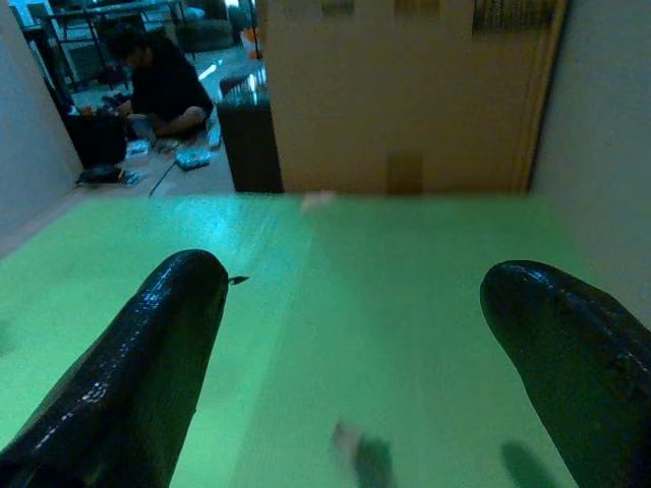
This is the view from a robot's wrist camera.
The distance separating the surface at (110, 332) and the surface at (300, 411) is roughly 207mm.
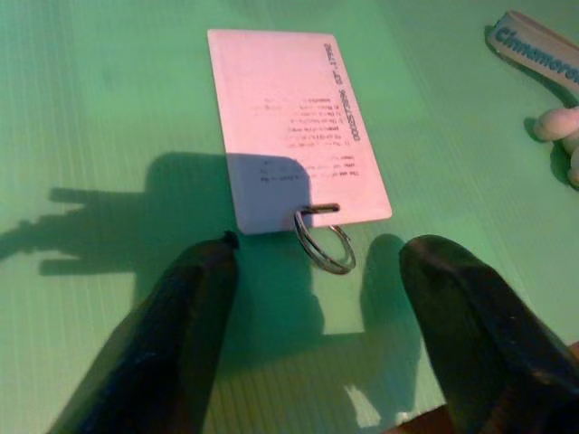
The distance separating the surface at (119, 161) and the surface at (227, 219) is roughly 37mm.
